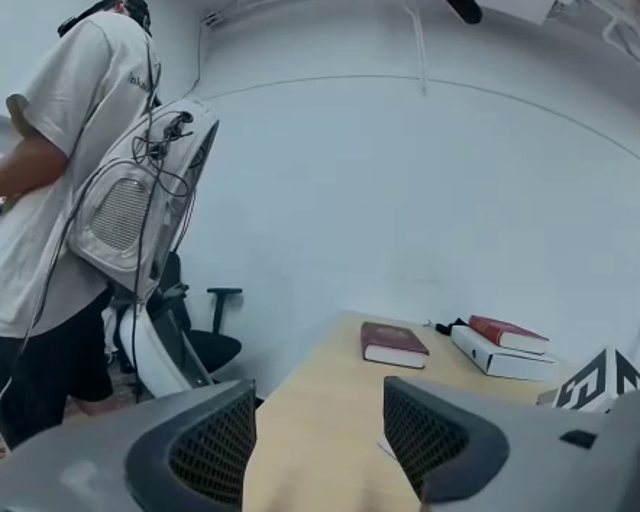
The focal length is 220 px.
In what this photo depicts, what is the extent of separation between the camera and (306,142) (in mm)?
1169

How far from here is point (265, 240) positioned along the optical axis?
46.75 inches

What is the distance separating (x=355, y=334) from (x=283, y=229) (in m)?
0.708

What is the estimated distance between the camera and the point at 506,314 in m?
0.870

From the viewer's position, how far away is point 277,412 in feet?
0.825

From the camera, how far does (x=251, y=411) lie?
0.249ft

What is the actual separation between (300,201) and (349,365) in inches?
35.48

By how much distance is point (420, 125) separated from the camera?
1.024m

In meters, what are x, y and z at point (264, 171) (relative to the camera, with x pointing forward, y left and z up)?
(1.221, 0.322, 0.497)

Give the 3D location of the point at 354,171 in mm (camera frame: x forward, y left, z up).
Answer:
(1093, -175, 438)

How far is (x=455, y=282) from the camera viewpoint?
3.102ft

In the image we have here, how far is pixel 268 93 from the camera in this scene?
1.264 metres

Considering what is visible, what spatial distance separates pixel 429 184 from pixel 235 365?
149.2 cm

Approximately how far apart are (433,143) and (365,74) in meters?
0.609

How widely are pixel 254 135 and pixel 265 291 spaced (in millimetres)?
969

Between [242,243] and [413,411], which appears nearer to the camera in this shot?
[413,411]

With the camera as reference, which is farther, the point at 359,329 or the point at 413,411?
the point at 359,329

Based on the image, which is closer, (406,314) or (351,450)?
(351,450)

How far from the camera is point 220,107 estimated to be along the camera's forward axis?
1.358 m

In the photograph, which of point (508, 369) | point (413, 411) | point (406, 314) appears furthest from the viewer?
point (406, 314)

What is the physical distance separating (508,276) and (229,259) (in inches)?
59.38

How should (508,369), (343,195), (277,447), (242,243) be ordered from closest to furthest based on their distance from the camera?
(277,447)
(508,369)
(343,195)
(242,243)

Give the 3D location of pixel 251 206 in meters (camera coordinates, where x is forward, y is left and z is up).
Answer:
(1.225, 0.396, 0.293)
